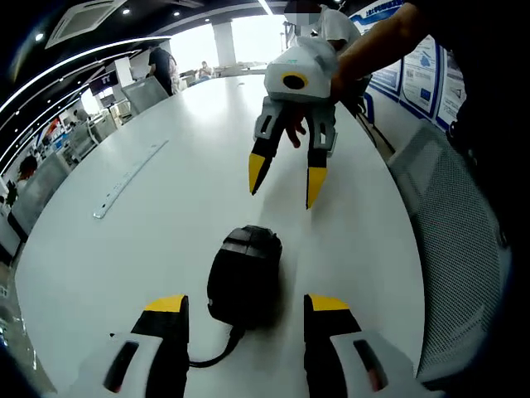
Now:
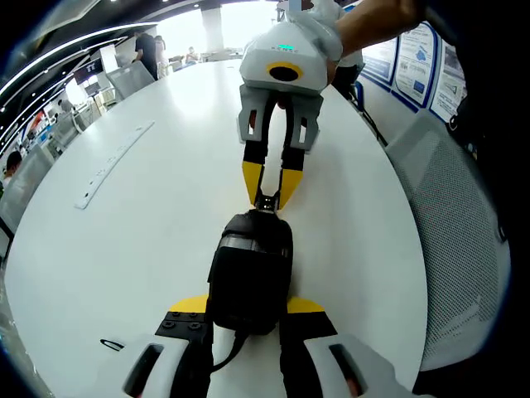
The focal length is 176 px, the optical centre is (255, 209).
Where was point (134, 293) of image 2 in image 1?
[147, 291]
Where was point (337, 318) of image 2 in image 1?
hidden
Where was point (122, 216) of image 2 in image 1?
[140, 224]
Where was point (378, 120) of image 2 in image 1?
[387, 131]
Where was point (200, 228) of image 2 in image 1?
[209, 236]
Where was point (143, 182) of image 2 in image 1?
[159, 195]
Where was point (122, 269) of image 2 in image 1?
[137, 270]
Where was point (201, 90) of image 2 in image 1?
[214, 108]
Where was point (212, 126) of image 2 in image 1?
[223, 144]
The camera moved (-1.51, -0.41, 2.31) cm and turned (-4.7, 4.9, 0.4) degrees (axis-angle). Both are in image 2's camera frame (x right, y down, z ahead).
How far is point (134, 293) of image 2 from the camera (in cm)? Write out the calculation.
In image 1: (147, 291)
Lens distortion: too large to triangulate
Estimated depth ≈ 14.6 cm
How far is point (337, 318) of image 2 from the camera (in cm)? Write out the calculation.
In image 1: hidden, so can't triangulate
Estimated depth ≈ 13.5 cm
